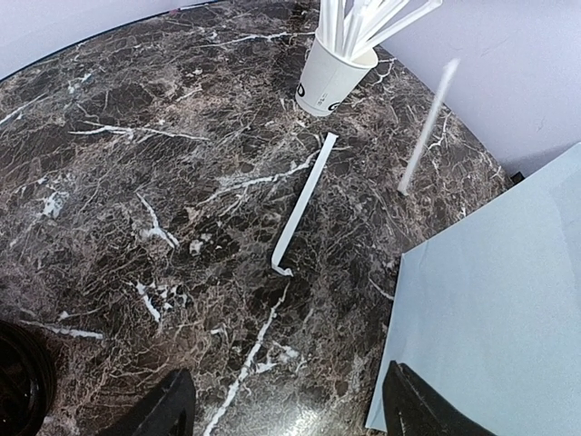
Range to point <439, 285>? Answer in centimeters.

27.4 centimeters.

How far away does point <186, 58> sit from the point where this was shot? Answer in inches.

15.7 inches.

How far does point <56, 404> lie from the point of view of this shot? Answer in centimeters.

18.5 centimeters.

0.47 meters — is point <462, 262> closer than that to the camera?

Yes.

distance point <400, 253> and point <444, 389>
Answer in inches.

7.6 inches.

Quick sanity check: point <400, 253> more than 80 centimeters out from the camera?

No.

